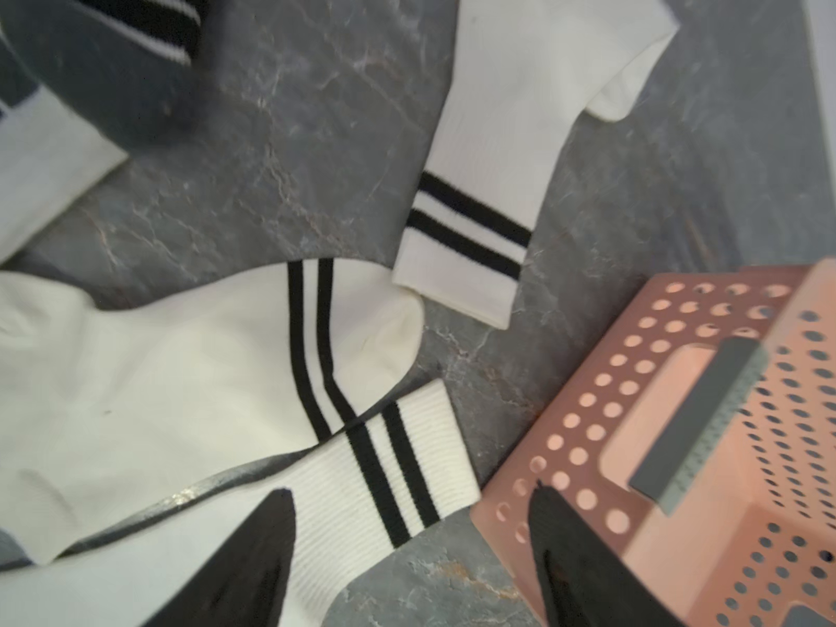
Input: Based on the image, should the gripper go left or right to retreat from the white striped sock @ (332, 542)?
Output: right
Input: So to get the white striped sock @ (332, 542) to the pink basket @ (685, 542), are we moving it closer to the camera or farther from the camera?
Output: farther
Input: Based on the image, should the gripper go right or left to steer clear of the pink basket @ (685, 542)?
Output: left
